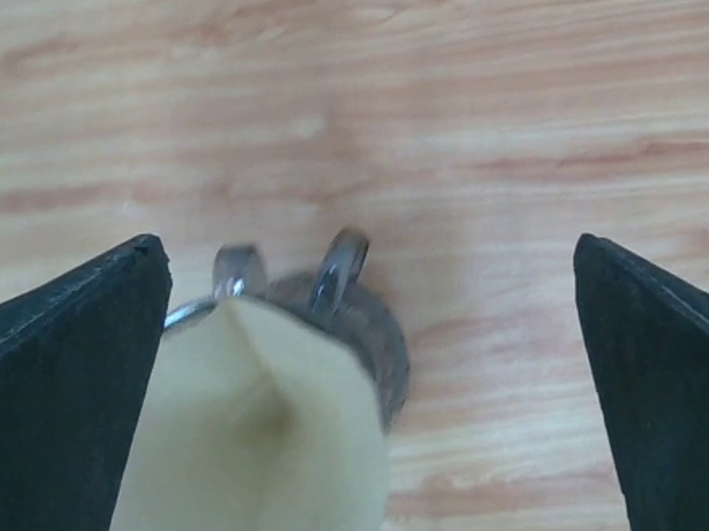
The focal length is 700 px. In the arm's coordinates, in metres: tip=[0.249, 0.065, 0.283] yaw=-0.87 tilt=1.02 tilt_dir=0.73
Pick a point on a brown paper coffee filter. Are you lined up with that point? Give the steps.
Brown paper coffee filter: at (257, 462)
Where the gripper would land, going straight down: (398, 261)
Offset right in the picture ≈ -0.055 m
Offset up in the picture ≈ -0.083 m
Picture right, in the arm's axes = (cos(yaw), sin(yaw)) = (cos(-0.87), sin(-0.87)) = (0.645, -0.764)
Picture up, in the arm's axes = (-sin(yaw), cos(yaw)) = (0.764, 0.645)
Move = offset right × picture right + offset up × picture up = -0.055 × (0.645, -0.764) + (-0.083) × (0.764, 0.645) = (-0.099, -0.012) m
Goal = tip + move = (0.249, 0.065) + (-0.099, -0.012) = (0.150, 0.053) m
Length of the move = √((-0.099)² + (-0.012)²) = 0.100 m
Lined up (within 0.02 m)? 0.100 ≥ 0.02, so no
